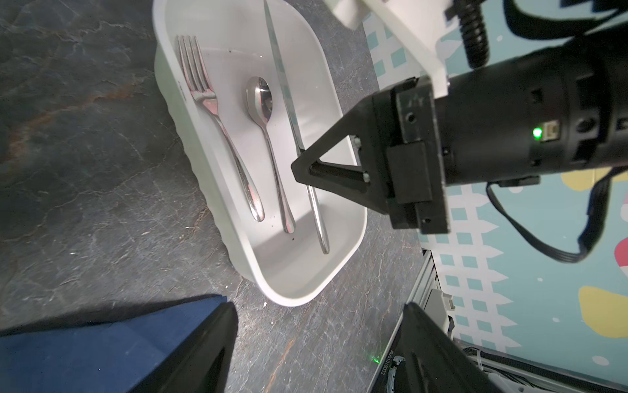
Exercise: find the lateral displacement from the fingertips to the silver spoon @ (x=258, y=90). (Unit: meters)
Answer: 0.060 m to the left
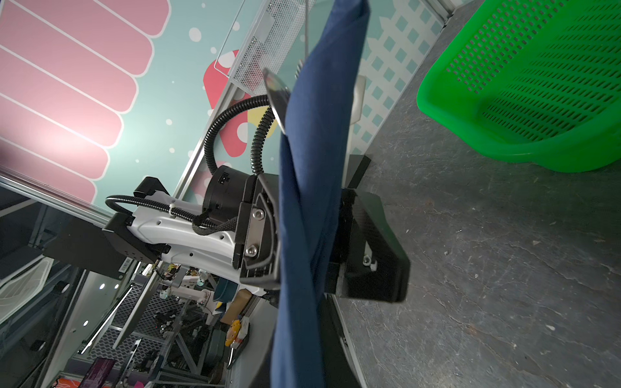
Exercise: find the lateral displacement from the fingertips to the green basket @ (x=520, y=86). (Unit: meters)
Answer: 0.318 m to the right
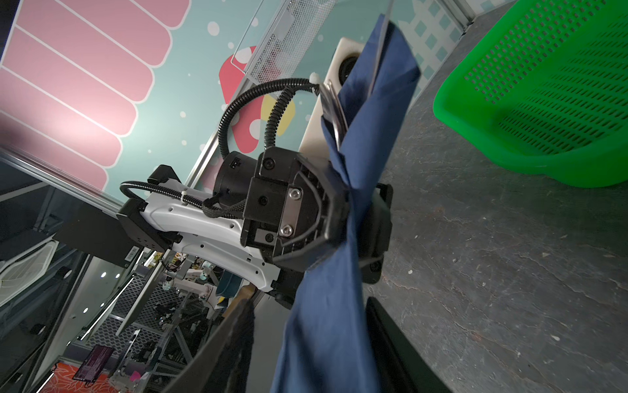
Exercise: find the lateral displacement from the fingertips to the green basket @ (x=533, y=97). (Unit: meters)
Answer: 0.339 m to the right
